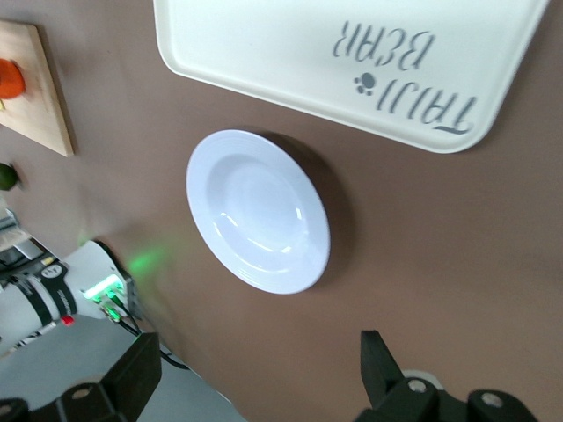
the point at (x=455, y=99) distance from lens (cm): 26.9
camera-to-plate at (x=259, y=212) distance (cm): 44.4
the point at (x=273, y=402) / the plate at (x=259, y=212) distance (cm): 42.7
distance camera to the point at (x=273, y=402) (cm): 65.7
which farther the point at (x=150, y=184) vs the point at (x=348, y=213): point at (x=150, y=184)
